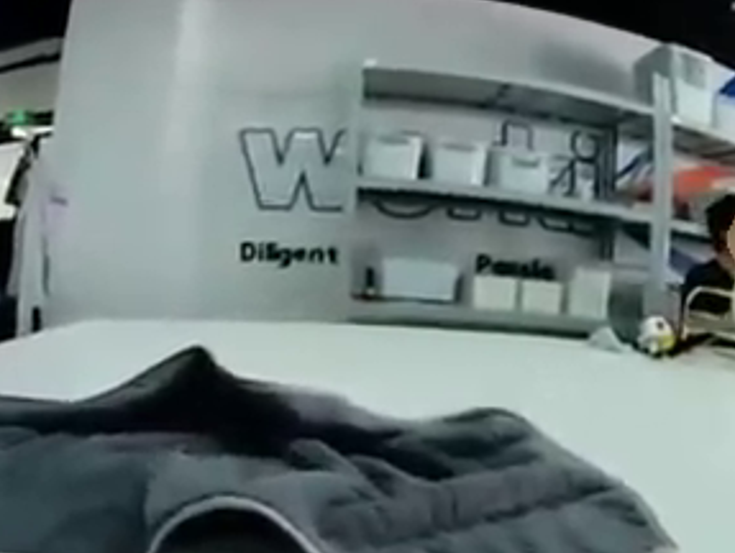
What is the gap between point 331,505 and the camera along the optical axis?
27.9 centimetres

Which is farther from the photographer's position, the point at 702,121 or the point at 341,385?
the point at 702,121

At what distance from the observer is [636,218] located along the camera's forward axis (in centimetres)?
248.4

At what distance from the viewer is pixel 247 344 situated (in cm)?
95.7

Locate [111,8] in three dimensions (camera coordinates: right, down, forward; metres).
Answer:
(-1.448, -1.668, 2.682)

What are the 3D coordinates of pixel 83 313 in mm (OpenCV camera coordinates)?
(-1570, 148, 2722)

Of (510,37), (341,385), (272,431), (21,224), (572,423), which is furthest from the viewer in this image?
(510,37)

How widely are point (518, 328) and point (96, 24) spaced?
2.960m

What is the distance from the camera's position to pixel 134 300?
278.1 cm

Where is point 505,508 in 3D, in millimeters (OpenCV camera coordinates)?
(89, 142, 309)

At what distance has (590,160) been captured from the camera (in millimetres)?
3093

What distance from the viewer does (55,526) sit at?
252mm

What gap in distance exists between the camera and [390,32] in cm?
300.2

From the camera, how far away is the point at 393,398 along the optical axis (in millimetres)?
626

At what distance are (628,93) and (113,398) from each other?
11.519ft

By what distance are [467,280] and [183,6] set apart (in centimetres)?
222.0

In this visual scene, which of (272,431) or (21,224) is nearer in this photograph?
(272,431)

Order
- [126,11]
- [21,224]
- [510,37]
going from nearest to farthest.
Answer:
[21,224] → [126,11] → [510,37]

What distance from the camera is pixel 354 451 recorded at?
1.301ft

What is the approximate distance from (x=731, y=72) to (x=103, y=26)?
4.198 metres

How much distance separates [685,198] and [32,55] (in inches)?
181.25

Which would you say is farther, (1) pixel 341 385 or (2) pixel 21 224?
(2) pixel 21 224

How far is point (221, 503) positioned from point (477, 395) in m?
0.483
